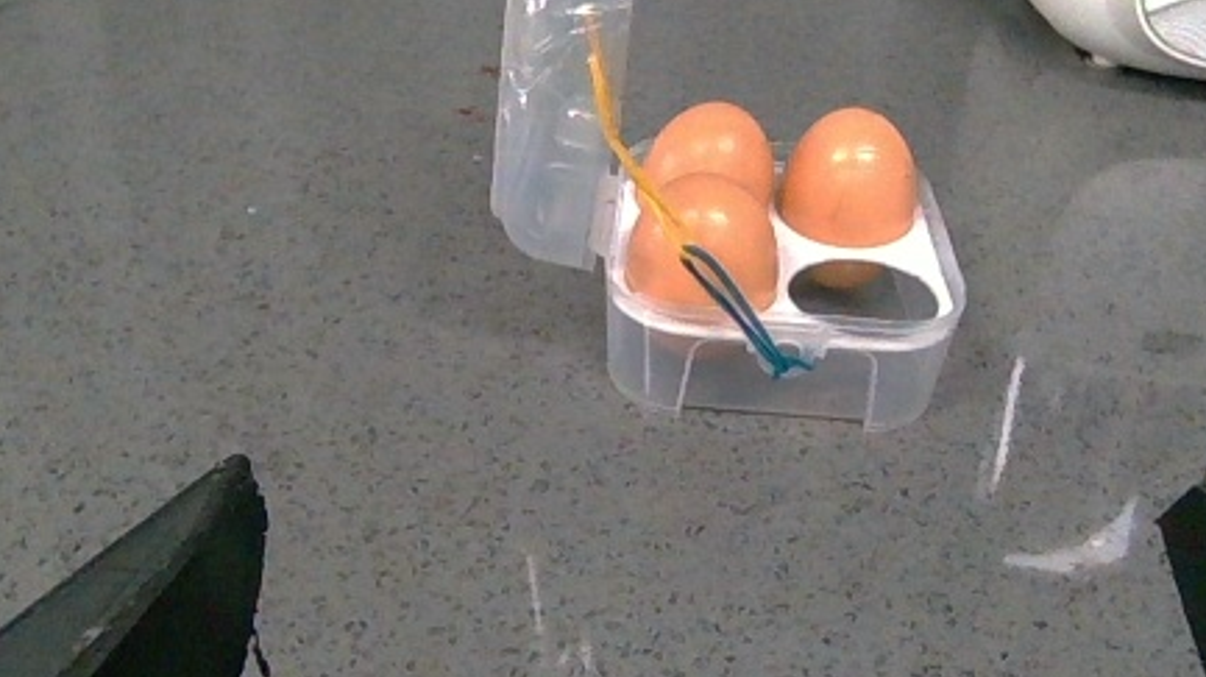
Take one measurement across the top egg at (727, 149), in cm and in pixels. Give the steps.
Physical span ~ 3.5 cm
Opposite edges: (657, 137), (772, 158)
Span in the image = sqrt((772 - 657)**2 + (158 - 137)**2) = 117 px
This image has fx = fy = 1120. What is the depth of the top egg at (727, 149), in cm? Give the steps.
Distance from the camera = focal length * physical span / span in the image = 1120 * 3.5 / 117 = 33.5 cm
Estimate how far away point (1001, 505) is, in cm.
28.8
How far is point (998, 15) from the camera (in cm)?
60.9
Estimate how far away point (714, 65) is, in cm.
52.8
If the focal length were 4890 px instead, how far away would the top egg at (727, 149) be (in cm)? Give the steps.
Distance from the camera = focal length * physical span / span in the image = 4890 * 3.5 / 117 = 146.3 cm
